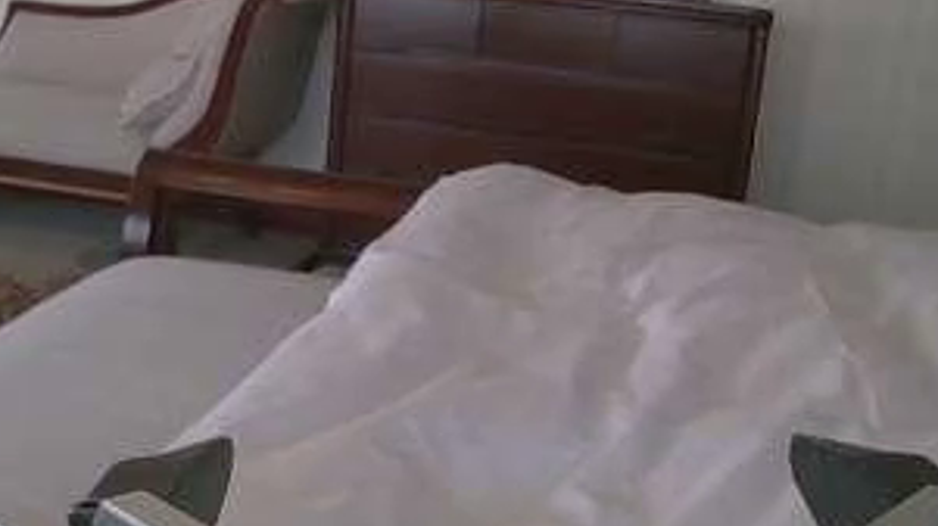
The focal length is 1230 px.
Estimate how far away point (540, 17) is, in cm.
322.8
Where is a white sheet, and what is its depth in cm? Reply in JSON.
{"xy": [556, 375], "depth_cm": 97.8}
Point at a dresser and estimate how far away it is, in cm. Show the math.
Location: (606, 85)
Endpoints: (334, 70), (757, 94)
Span in pixels = √((757 - 334)² + (94 - 70)²) = 424 px
Real span ≈ 111.8 cm
Depth = focal length · real span / span in pixels = 1230 · 111.8 / 424 = 324.3 cm
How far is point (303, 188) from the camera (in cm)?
187.4
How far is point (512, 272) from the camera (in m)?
1.315
